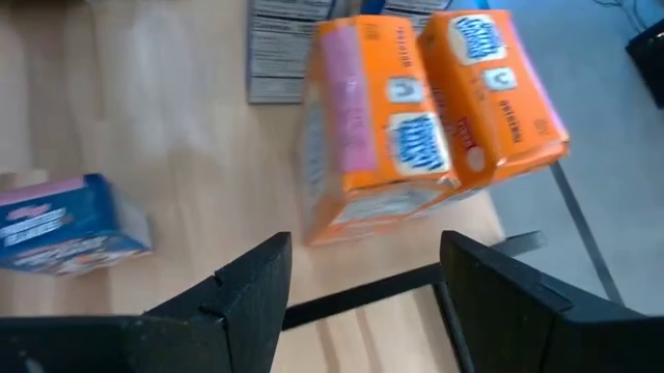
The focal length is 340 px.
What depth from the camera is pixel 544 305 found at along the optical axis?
0.061 m

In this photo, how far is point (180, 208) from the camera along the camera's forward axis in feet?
1.134

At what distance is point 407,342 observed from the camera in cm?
36.3

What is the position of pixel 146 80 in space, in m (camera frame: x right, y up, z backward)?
(-0.217, 0.121, -0.378)

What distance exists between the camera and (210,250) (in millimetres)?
341

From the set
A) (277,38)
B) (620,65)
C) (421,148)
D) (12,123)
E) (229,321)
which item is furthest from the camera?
(620,65)

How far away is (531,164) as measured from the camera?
13.5cm

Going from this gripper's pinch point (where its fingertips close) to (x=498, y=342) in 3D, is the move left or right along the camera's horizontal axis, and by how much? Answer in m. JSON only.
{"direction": "right", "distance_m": 0.025}

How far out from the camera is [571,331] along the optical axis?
0.054 meters

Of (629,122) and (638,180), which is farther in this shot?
(629,122)

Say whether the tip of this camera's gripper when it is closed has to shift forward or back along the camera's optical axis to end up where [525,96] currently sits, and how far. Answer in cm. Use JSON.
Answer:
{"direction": "forward", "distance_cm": 2.2}

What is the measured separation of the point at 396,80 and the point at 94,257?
0.906 ft

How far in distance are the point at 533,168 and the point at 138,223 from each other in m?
0.303

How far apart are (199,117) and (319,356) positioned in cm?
28.8

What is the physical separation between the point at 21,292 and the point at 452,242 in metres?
0.373

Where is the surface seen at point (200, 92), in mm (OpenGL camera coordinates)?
(-160, 110, -390)

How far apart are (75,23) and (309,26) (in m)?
0.365

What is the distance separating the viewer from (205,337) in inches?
2.07

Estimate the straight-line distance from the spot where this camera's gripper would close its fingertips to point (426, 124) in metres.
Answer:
0.047

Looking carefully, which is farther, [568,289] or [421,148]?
[421,148]

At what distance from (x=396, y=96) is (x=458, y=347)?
0.346 m

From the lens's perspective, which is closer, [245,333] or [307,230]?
[245,333]

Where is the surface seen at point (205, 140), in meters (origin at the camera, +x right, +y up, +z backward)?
(-0.148, 0.053, -0.375)

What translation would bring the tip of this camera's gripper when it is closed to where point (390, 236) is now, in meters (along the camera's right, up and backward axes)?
(0.026, -0.016, -0.125)

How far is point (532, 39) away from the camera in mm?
1904

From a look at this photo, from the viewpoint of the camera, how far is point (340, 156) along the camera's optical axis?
0.112m

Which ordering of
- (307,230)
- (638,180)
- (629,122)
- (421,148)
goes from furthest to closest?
(629,122)
(638,180)
(307,230)
(421,148)
